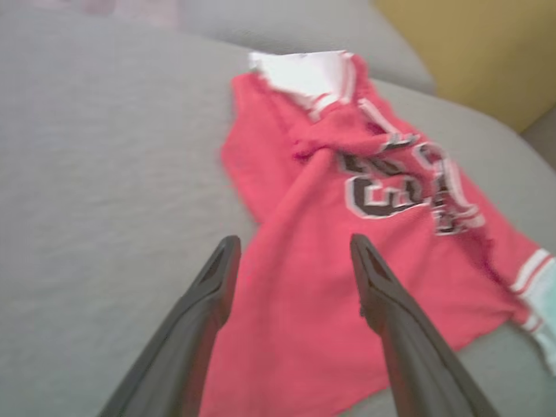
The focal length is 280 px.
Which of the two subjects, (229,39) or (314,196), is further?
(229,39)

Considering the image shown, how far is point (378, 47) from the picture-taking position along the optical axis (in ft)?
2.101

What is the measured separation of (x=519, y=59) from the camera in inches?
23.46

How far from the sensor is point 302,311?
165 millimetres

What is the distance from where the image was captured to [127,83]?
24.0 centimetres

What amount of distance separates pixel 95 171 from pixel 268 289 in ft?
0.427

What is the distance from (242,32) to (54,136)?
0.432m

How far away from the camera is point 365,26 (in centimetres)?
67.8

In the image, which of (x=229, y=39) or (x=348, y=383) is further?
(x=229, y=39)

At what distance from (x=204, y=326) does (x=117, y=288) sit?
0.334 feet

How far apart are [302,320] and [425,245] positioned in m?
0.130

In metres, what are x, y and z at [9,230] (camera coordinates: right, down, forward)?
(-0.139, 0.012, 0.148)

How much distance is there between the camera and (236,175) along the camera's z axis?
0.685 feet

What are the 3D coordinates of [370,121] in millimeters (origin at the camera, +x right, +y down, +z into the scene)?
(94, -88, 286)

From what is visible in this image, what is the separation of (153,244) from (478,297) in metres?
0.245

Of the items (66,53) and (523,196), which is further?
(523,196)

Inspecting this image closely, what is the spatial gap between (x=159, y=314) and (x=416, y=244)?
19.2 cm

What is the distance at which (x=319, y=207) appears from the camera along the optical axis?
212 mm

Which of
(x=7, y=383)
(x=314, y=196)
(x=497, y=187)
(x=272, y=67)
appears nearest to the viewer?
(x=7, y=383)

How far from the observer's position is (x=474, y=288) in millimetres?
219

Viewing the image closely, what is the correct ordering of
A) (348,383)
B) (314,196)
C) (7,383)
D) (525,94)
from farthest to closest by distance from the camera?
(525,94)
(314,196)
(348,383)
(7,383)

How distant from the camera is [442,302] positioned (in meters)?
0.205

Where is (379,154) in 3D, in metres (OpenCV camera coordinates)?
(0.087, -0.046, 0.241)
